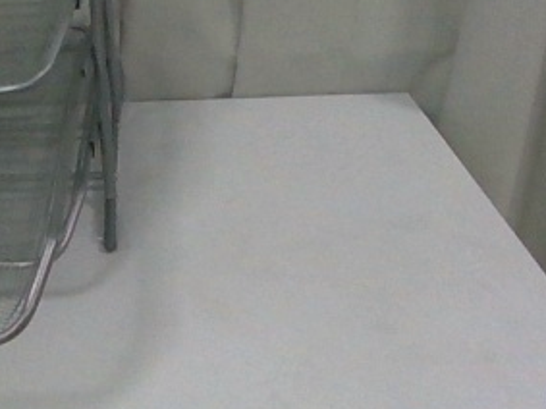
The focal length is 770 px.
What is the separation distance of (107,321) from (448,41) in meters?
0.486

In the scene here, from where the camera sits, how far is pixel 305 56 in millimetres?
804

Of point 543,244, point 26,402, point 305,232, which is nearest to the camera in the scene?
point 26,402

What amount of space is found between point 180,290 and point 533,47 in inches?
16.44

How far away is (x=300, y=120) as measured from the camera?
78.6 cm

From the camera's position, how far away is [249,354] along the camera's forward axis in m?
0.495

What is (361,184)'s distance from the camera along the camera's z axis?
68.6cm

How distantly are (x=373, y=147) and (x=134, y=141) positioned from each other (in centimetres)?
22.6

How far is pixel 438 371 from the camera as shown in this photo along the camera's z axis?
49.6 cm

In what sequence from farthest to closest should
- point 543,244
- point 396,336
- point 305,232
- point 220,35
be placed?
point 543,244, point 220,35, point 305,232, point 396,336

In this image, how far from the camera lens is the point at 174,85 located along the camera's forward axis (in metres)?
0.801

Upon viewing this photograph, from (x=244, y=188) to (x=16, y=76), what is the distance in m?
0.259

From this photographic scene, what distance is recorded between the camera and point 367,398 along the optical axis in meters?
0.471

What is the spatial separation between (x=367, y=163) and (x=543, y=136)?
0.740ft

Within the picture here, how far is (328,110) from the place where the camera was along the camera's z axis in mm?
807

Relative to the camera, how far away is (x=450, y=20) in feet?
2.632

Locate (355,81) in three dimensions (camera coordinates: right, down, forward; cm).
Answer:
(8.6, -13.0, 83.8)

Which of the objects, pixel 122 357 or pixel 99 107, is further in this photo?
pixel 99 107

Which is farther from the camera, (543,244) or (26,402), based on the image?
(543,244)

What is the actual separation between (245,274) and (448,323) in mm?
141

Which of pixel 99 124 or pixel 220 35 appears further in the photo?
pixel 220 35

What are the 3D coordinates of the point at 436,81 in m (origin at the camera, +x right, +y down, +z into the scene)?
(0.168, -0.128, 0.835)

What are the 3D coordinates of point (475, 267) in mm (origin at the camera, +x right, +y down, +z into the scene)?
(146, 46, 595)
